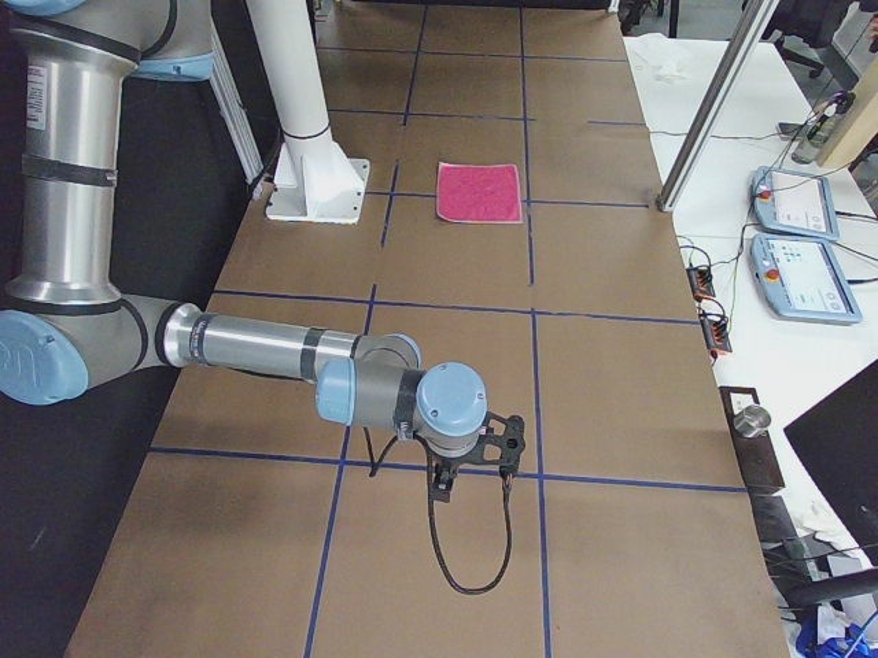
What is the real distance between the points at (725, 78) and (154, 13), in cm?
111.3
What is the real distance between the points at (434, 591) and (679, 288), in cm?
91.5
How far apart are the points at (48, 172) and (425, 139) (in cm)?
121.8
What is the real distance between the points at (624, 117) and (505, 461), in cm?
145.4
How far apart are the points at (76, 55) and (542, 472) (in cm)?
95.1
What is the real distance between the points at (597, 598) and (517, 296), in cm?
66.9
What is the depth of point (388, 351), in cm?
66.3
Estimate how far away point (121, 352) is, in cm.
65.0
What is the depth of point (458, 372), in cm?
55.3
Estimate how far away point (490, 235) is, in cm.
138.6
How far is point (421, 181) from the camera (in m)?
1.511
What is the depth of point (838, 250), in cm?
147.9
